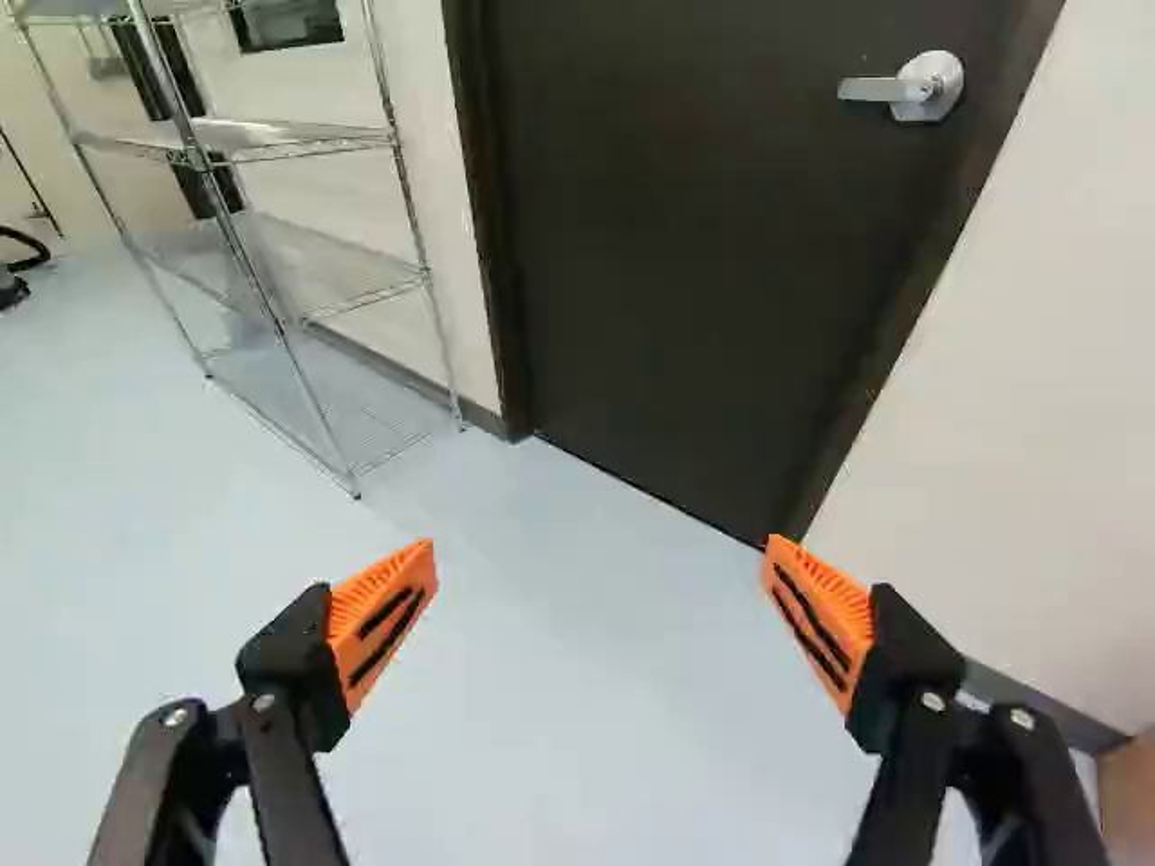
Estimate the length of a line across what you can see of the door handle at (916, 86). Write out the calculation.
Physical span ≈ 15.0 cm
Edge pixels: (840, 86), (962, 86)
Apparent span = 962 − 840 = 122 px
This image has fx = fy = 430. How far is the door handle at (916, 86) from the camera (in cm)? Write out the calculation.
Depth = focal length × physical span / apparent span = 430 × 15.0 / 122 = 52.9 cm
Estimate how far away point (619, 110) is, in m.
0.795
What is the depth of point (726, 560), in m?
1.184
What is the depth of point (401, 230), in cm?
128.7
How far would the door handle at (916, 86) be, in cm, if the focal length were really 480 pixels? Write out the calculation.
Depth = focal length × physical span / apparent span = 480 × 15.0 / 122 = 59.0 cm
